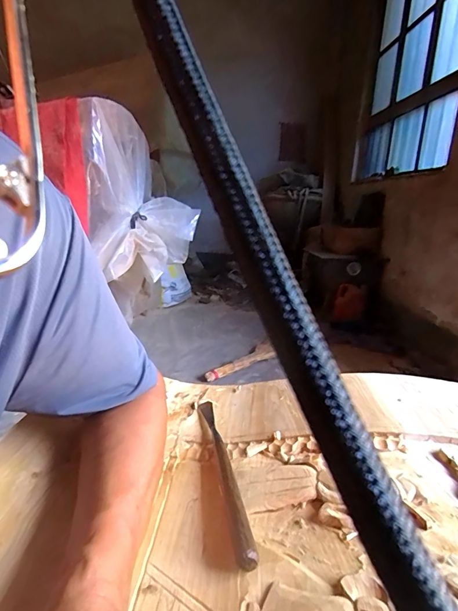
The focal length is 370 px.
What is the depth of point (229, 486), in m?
0.384
